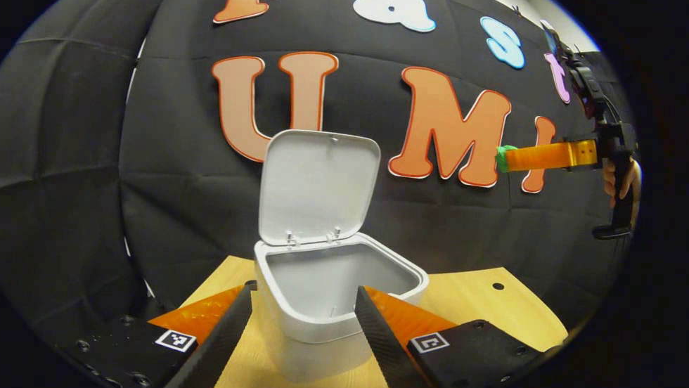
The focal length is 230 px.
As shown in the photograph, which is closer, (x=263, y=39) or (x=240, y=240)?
(x=263, y=39)

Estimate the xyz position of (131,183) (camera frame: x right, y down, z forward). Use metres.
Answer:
(-0.625, -0.027, 0.444)

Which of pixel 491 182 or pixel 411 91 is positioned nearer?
pixel 411 91

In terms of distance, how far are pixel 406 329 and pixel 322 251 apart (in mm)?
347

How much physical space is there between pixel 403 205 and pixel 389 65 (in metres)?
0.432

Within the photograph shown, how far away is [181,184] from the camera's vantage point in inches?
20.88

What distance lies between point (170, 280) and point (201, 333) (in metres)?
0.859

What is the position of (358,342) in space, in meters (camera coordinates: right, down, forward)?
(0.031, 0.231, 0.247)

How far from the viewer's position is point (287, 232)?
0.374 m

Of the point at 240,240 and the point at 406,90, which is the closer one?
the point at 406,90

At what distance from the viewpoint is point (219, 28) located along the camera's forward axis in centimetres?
40.0

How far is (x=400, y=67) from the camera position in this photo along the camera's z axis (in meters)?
0.488

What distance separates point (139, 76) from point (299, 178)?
60.9 cm

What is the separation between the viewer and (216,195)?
581 millimetres

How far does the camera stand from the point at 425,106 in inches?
20.25

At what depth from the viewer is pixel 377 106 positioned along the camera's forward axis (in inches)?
20.23

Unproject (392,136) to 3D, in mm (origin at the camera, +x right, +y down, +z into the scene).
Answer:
(125, -163, 543)

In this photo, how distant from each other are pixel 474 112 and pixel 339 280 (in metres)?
0.619

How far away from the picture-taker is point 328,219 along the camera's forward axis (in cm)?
41.3

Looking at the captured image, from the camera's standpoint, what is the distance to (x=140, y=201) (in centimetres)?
47.9

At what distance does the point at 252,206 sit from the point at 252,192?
48 mm
